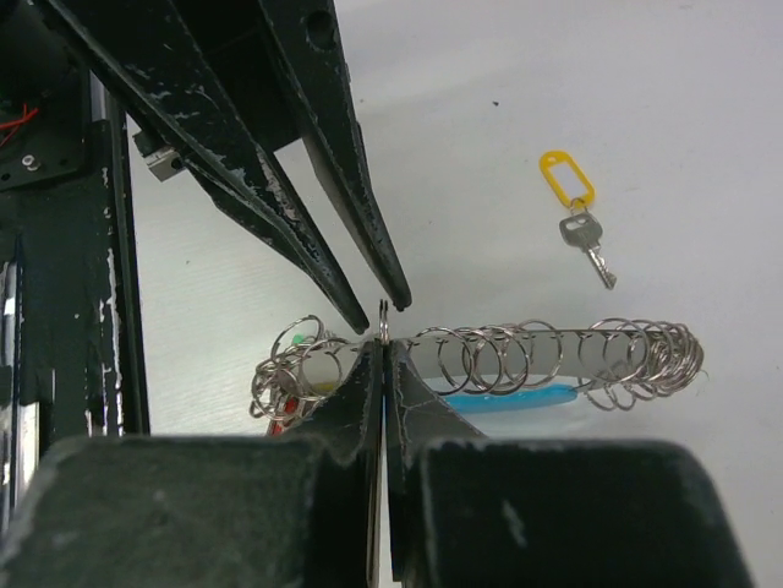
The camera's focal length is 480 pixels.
### Is the gap between the fingertips and the yellow-tagged key near (569, 183) smaller than 5 inches? Return a boolean.
false

